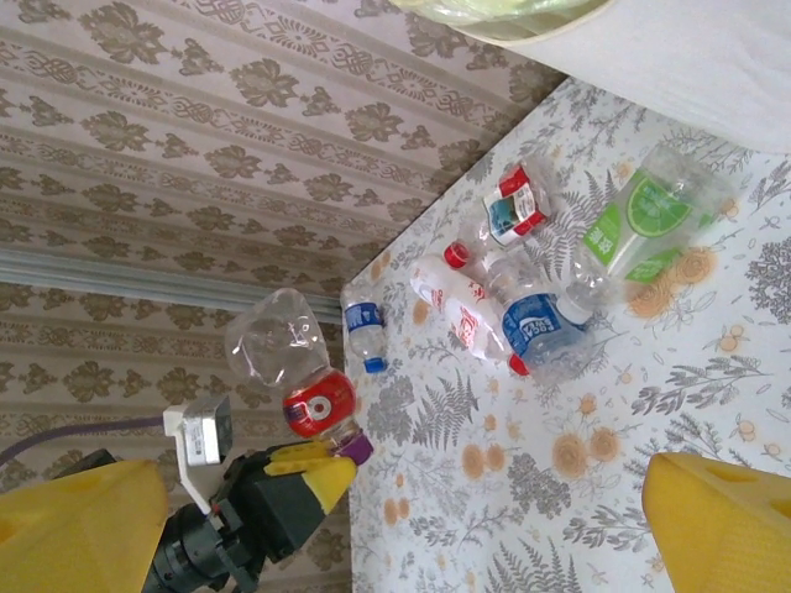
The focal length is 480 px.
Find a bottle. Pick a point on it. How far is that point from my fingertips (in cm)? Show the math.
Where the fingertips would meet: at (405, 479), depth ≈ 9.3 cm
Bottle: at (361, 311), depth ≈ 80.3 cm
Ahead = object depth - fingertip depth = 80.3 - 9.3 = 71.0 cm
Right of the fingertips ≈ -6.4 cm
Down from the fingertips ≈ -0.9 cm
Straight-line distance = sqrt(ahead^2 + right^2 + down^2) = sqrt(71.0^2 + (-6.4)^2 + (-0.9)^2) = 71.3 cm
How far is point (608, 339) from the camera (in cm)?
44.6
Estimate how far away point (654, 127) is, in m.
0.435
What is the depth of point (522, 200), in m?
0.530
